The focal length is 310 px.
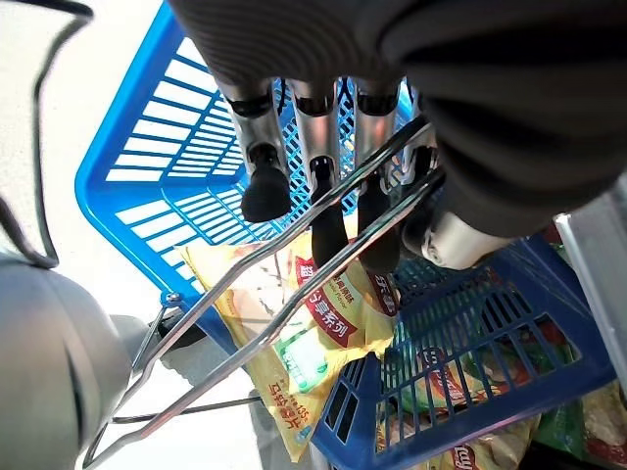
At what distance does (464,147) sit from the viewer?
0.06 meters

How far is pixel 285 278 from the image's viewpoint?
26.4 centimetres

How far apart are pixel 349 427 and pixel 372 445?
2.8 centimetres

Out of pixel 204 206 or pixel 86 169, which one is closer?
pixel 86 169

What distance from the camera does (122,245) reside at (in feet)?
0.97

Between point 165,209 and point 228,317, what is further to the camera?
point 165,209

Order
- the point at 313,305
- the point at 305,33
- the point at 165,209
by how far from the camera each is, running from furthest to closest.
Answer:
the point at 165,209 → the point at 313,305 → the point at 305,33

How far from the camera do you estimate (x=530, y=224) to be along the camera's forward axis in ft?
0.23

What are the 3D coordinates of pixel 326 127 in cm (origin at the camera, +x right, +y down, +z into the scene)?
(0.3, -5.0, 12.2)

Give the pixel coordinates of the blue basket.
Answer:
(148, 148)

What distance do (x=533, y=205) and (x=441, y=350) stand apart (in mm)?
299

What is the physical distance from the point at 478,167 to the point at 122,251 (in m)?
0.33

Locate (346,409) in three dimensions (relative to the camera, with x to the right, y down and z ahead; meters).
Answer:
(0.027, 0.161, 0.315)

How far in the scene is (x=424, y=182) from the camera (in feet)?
0.31

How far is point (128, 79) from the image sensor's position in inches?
9.68

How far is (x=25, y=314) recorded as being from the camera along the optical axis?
141 millimetres

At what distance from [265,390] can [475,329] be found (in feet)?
0.69

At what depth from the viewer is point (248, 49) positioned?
0.07 meters
